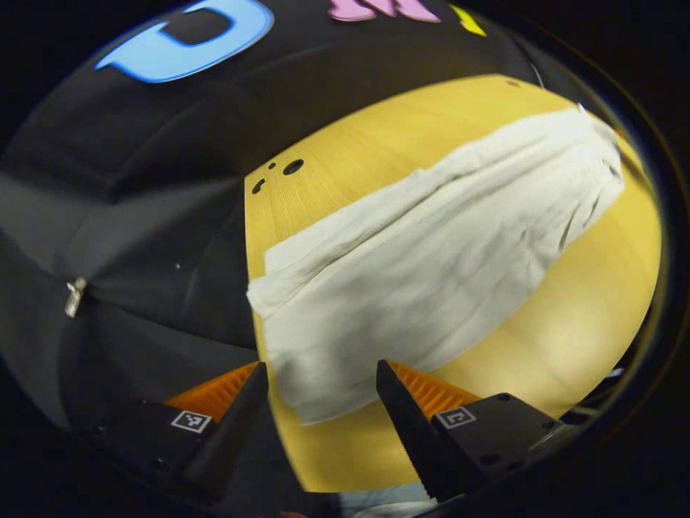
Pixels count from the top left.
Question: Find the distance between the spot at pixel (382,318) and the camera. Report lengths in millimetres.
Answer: 199 mm.

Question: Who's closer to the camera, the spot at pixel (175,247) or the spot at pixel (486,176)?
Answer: The spot at pixel (486,176).

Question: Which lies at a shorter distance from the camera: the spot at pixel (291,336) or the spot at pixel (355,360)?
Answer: The spot at pixel (355,360).

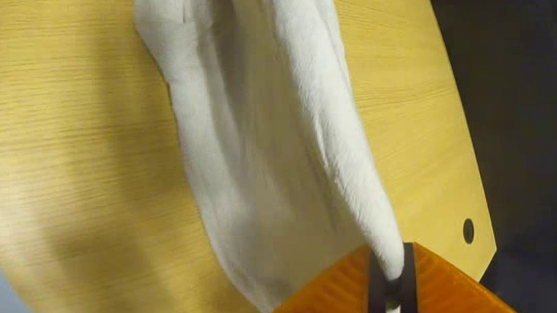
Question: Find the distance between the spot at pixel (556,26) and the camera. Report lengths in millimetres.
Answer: 365 mm.

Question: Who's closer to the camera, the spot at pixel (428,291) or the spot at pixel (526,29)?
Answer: The spot at pixel (428,291).

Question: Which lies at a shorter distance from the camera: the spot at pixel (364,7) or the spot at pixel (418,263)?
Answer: The spot at pixel (418,263).

